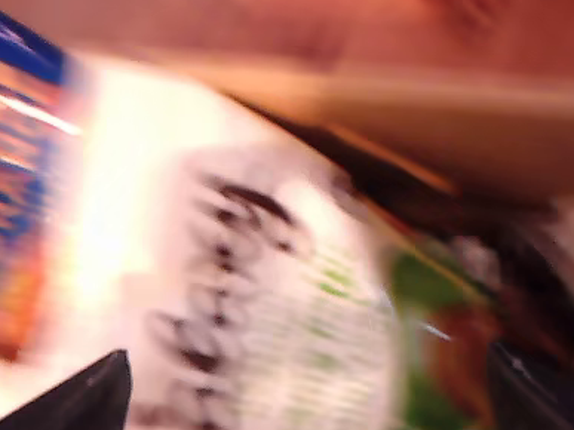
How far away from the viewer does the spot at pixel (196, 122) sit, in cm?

Estimated at 13.7 cm.

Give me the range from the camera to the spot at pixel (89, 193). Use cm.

13.8 cm.

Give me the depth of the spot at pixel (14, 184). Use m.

Roughly 0.139 m from the viewpoint.

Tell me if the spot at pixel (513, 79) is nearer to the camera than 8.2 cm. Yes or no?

no

